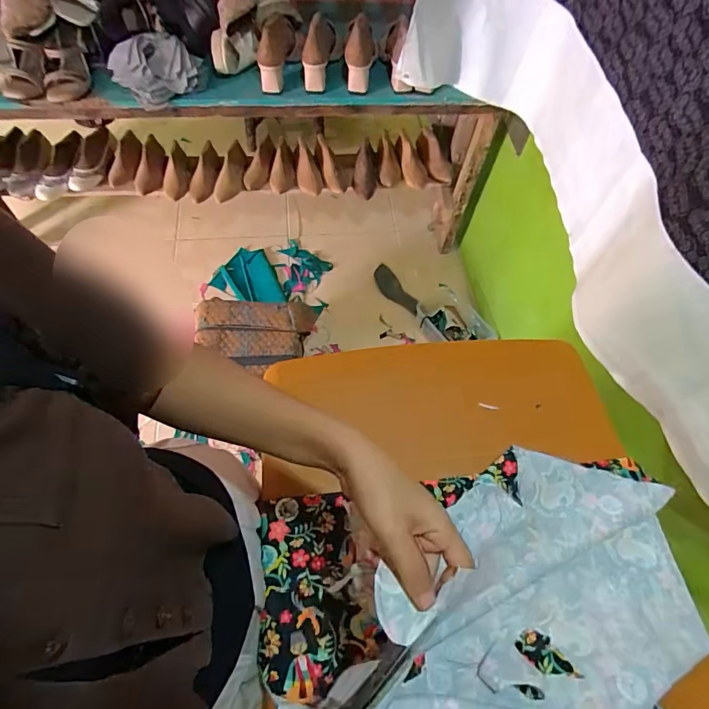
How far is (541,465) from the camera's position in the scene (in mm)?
576

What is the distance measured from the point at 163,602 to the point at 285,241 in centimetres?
144.7

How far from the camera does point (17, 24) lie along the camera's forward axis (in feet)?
3.217

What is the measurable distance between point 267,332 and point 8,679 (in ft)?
3.264

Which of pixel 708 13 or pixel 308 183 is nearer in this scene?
pixel 708 13

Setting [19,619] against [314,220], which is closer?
[19,619]

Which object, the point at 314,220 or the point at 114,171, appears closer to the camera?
the point at 114,171

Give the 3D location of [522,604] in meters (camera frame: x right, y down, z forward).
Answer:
(0.190, 0.282, 0.507)

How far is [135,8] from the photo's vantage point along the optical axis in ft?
3.379

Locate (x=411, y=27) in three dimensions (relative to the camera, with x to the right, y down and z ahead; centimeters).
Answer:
(11.7, -66.7, 91.5)

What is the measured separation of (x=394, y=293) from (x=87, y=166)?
1.029 meters

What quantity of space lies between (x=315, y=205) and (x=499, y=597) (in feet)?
4.684

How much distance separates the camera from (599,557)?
534mm

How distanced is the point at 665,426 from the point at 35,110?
55.27 inches

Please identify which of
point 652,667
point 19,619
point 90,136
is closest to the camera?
point 19,619

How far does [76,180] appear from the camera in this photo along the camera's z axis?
1.327 meters

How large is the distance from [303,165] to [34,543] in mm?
1376

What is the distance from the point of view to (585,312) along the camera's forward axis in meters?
0.802

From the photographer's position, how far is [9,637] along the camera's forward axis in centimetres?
18.1

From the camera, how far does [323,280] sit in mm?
1552

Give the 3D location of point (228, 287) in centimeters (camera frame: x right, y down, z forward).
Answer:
(-42.4, -22.5, 150.4)

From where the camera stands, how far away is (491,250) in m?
1.463

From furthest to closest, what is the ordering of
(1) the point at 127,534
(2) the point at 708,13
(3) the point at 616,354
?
(3) the point at 616,354 > (2) the point at 708,13 > (1) the point at 127,534
